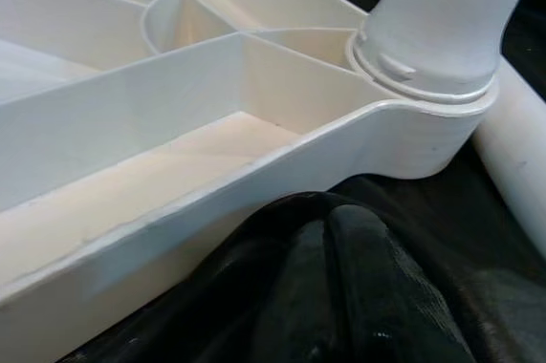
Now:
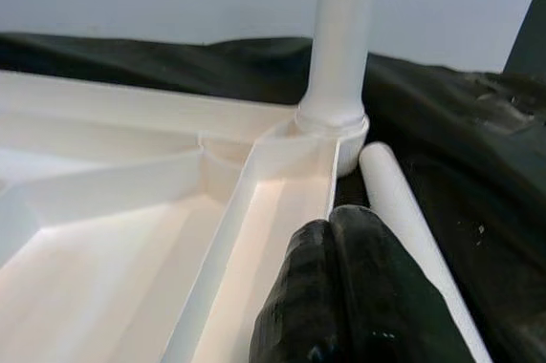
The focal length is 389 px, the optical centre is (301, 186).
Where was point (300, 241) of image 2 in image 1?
on the gripper
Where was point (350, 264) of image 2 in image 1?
on the gripper
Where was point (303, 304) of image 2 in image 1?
on the gripper
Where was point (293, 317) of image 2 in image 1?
on the gripper
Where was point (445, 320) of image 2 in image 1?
on the gripper
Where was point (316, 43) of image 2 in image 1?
out of view
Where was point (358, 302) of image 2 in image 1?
on the gripper
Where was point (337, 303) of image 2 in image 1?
on the gripper
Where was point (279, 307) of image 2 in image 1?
on the gripper
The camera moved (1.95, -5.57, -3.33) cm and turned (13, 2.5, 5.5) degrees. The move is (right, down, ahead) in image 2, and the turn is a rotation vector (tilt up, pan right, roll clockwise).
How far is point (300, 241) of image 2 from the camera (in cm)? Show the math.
Match in image 1: it moves with the camera, so can't triangulate
Estimated depth ~ 8.0 cm
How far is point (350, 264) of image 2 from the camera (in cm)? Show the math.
Match in image 1: it moves with the camera, so can't triangulate
Estimated depth ~ 6.7 cm
